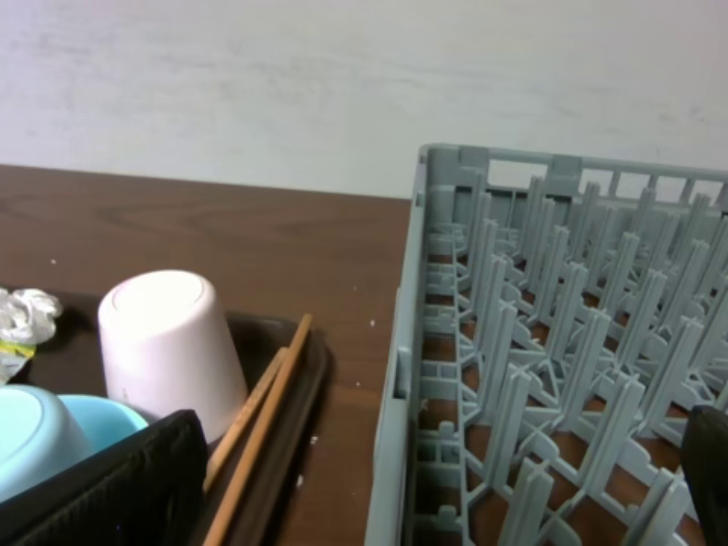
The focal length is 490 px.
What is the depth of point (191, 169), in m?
0.603
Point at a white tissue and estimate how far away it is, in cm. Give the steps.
Position in the image: (14, 316)
Edge pixels: (0, 287), (8, 341)
Size in the image = sqrt((8 - 0)^2 + (341 - 287)^2) = 55 px
True size ≈ 3.6 cm
Distance = focal length * true size / size in the image = 490 * 3.6 / 55 = 32.1 cm
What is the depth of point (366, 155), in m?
0.591
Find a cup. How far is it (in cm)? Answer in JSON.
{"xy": [172, 370], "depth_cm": 25.2}
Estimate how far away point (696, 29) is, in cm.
51.7
